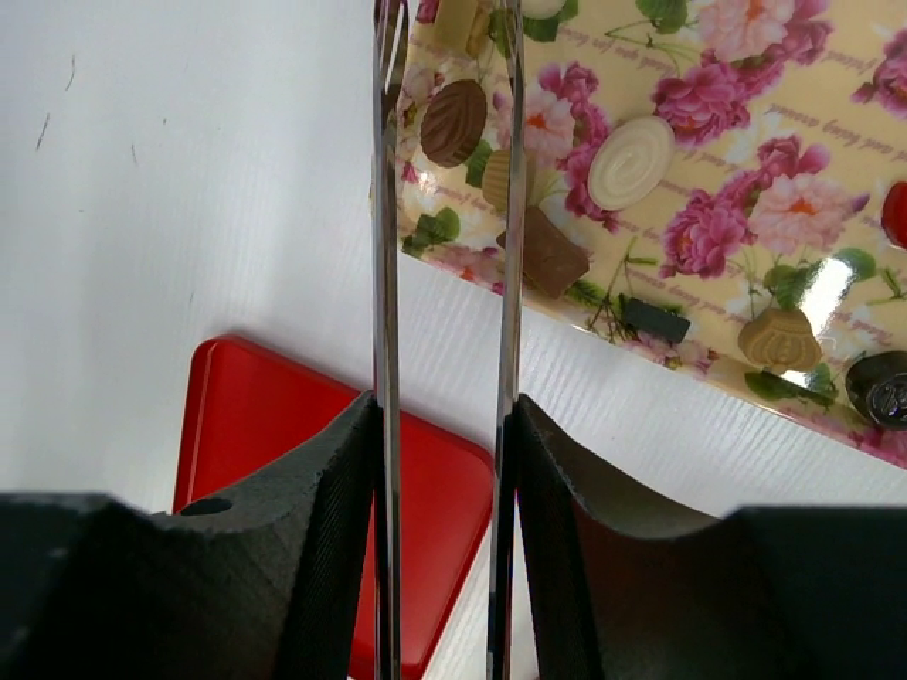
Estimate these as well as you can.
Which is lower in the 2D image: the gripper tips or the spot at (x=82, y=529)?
The spot at (x=82, y=529)
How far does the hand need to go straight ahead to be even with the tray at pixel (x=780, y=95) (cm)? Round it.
About 11 centimeters
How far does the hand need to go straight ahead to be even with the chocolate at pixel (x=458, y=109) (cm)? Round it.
About 14 centimeters
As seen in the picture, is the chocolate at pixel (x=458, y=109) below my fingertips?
No
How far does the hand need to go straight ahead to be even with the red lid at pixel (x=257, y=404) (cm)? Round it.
About 9 centimeters
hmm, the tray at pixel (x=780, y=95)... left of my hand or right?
Right
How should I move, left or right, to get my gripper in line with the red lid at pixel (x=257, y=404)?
Left
